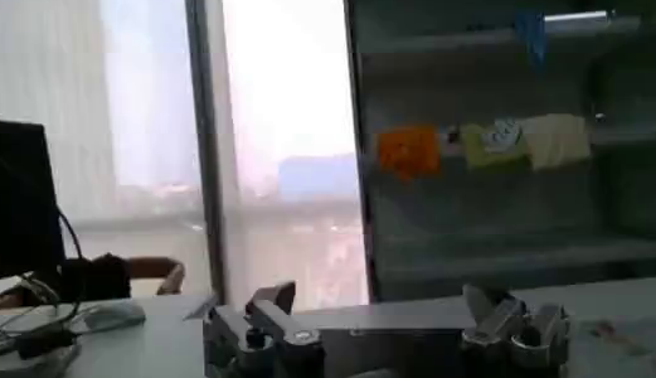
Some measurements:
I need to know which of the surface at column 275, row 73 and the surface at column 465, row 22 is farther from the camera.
The surface at column 275, row 73.

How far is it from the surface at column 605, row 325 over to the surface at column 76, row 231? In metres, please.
About 2.13m.

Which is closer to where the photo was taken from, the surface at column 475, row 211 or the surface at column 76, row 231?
The surface at column 475, row 211.

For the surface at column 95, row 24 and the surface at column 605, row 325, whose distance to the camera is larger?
The surface at column 95, row 24.

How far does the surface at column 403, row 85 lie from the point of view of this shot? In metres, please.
About 1.63m.

